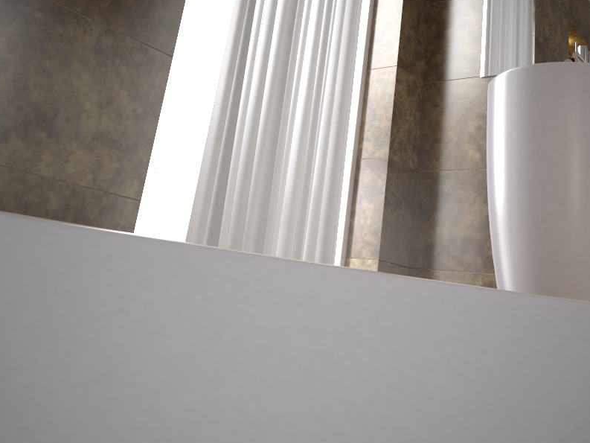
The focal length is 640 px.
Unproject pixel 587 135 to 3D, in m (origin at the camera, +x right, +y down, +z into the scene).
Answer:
(0.77, -0.22, 1.66)

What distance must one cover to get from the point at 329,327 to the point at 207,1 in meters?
2.72

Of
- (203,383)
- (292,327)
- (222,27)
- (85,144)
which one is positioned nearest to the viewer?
(203,383)

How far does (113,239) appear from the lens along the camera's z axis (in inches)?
17.2

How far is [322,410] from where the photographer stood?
421 mm

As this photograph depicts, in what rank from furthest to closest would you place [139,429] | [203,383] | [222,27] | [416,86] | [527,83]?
[222,27]
[416,86]
[527,83]
[203,383]
[139,429]

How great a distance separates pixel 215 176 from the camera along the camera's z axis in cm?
161

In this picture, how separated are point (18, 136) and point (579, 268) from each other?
135cm

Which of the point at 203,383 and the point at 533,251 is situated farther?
the point at 533,251

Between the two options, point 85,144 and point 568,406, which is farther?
point 85,144

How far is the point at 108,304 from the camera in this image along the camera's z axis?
41cm

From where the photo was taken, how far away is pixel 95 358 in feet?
1.26

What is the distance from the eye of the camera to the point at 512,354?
0.48m

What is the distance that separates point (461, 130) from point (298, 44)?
2.70 feet

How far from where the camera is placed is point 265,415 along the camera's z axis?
1.33 ft

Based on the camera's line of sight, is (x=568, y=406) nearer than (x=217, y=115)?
Yes

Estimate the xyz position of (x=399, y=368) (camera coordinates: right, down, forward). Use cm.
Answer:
(7, 9, 45)

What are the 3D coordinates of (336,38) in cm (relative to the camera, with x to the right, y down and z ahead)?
(13, -58, 200)

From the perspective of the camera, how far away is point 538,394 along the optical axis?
46 cm

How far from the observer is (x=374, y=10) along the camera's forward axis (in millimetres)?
2469

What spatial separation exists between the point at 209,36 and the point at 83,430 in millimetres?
2685

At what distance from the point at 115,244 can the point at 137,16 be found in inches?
46.5

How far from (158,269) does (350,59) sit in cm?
171
